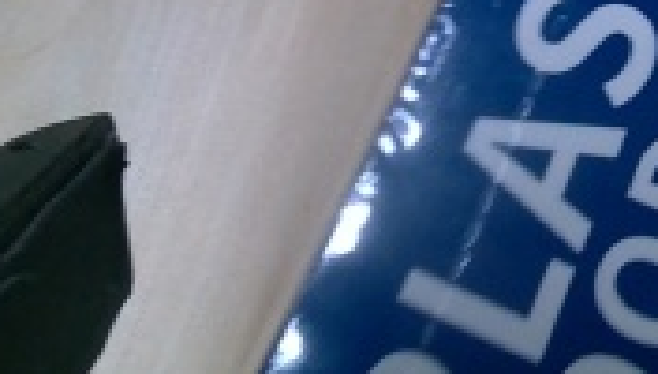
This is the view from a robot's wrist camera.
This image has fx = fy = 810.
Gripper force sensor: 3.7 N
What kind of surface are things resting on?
A pale, wood-like surface

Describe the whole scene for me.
A glossy blue item with large white capital letters lies on a pale wood-like surface, with bright reflections along its edge. A dark, angular object that is probably a gripper finger comes in from the left. The view is close up and a little blurry.

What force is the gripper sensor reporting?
The gripper force sensor reads 3.7 N.

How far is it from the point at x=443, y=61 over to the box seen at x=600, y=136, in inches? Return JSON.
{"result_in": 0.7}

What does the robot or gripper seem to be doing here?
Possibly approaching a glossy package

